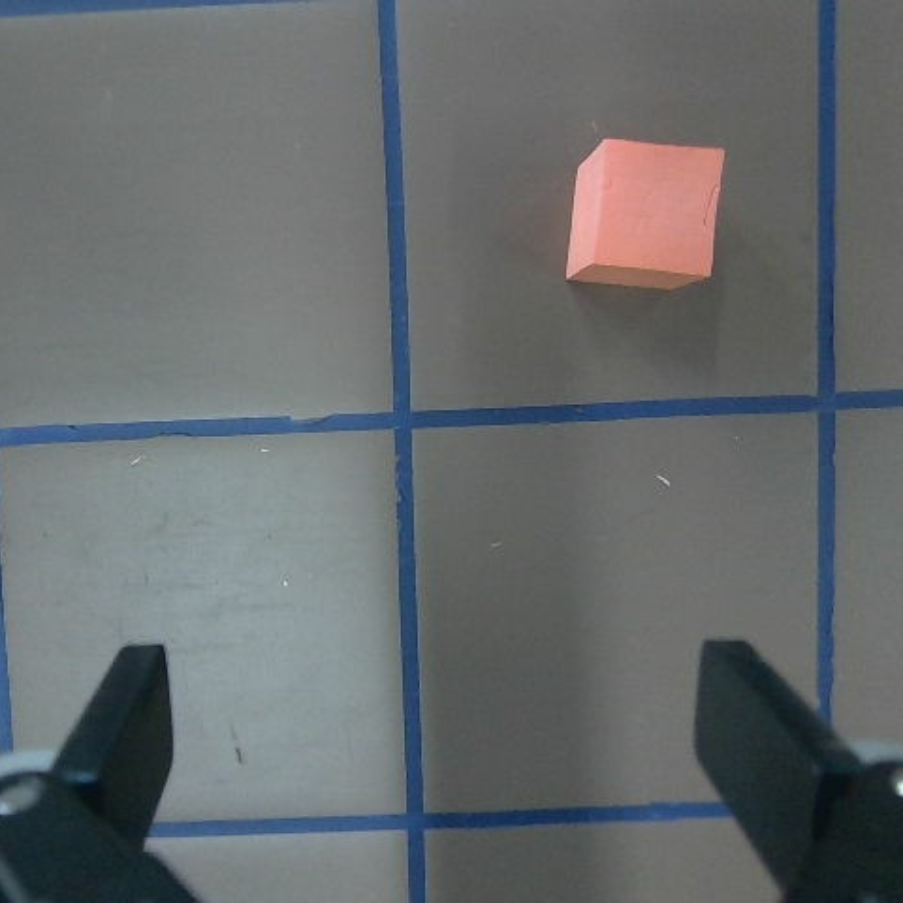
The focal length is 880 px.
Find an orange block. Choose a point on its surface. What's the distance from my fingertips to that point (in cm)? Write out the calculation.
Where the fingertips would meet: pixel (432, 662), depth ≈ 15.9 cm
Orange block: pixel (644, 217), depth ≈ 43.3 cm
Ahead = object depth - fingertip depth = 43.3 - 15.9 = 27.4 cm
Right of the fingertips ≈ 12.4 cm
Down from the fingertips ≈ -15.3 cm
Total distance = sqrt(ahead^2 + right^2 + down^2) = sqrt(27.4^2 + 12.4^2 + (-15.3)^2) = 33.7 cm
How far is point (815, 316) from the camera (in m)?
0.50
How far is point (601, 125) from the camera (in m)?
0.49
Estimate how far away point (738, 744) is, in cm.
12.8
